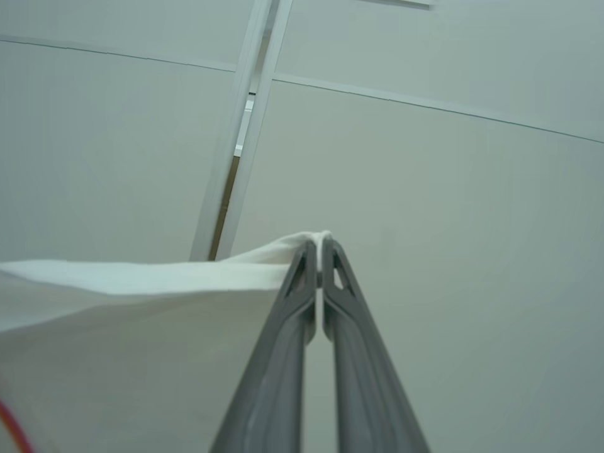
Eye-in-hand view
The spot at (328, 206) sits 0.674 m from the camera.
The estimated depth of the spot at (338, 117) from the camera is 0.697 m.
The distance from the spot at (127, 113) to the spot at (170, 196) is 0.221 m.
